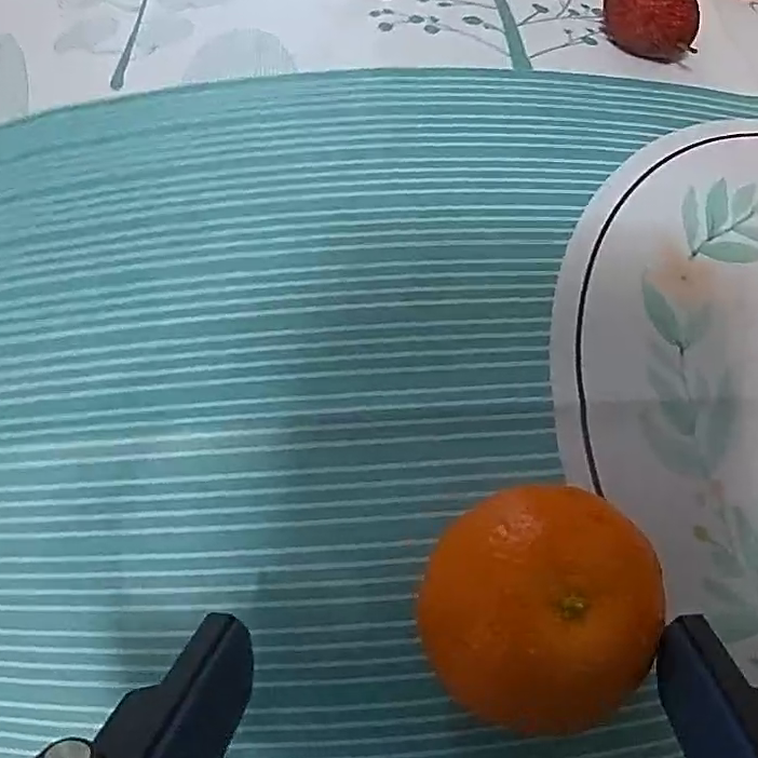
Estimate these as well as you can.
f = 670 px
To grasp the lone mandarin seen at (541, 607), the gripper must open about 4 centimetres.
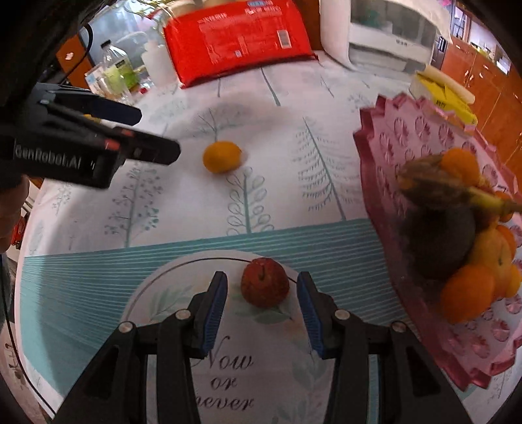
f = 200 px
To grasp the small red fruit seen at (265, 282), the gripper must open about 3 centimetres.
